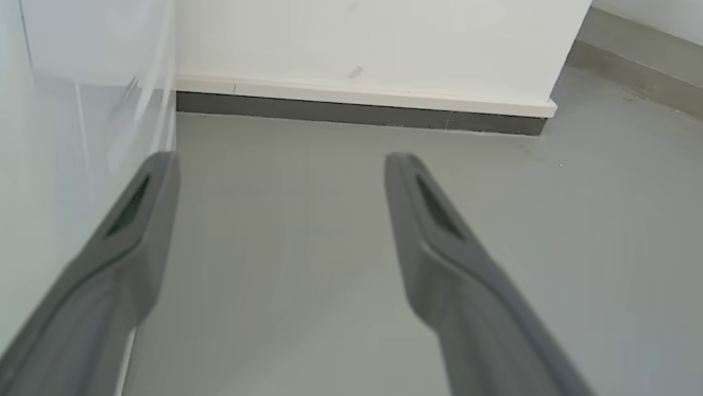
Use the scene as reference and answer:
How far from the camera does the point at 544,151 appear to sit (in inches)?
40.90

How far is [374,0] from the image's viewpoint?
84.1cm

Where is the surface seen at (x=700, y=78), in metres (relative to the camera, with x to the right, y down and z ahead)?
(0.784, -0.275, 1.271)

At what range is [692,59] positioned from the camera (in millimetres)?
1345

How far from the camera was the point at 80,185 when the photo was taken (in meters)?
0.31

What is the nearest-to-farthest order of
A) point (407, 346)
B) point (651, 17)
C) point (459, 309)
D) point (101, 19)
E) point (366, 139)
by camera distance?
point (459, 309) < point (101, 19) < point (407, 346) < point (366, 139) < point (651, 17)

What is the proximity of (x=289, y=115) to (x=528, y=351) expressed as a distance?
913mm

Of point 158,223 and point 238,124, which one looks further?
point 238,124

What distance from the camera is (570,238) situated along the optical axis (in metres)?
0.86

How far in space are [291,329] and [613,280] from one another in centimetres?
47.0

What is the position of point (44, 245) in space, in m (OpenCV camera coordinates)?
(-0.179, 0.029, 0.290)

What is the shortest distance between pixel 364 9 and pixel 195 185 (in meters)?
0.40

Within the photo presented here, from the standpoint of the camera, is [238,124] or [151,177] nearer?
[151,177]

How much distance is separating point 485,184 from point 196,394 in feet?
1.91

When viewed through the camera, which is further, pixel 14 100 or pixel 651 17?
pixel 651 17

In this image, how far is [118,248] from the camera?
0.08 metres

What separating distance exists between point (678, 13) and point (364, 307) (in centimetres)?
124.7

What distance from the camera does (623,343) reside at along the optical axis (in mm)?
728

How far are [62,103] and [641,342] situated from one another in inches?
28.98

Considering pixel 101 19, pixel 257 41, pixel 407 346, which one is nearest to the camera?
pixel 101 19

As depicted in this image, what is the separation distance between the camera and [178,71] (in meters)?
0.88

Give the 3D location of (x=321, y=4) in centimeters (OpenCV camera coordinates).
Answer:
(-4.8, -31.6, 83.5)

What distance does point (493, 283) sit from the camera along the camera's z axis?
0.282ft
